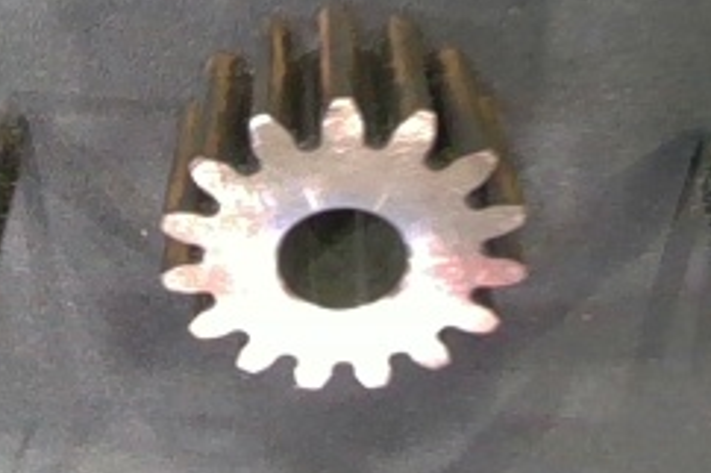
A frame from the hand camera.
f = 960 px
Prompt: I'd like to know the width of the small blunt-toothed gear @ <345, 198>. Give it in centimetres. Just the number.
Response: 3.9

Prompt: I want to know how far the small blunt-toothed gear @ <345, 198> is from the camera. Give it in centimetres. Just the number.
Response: 10.3

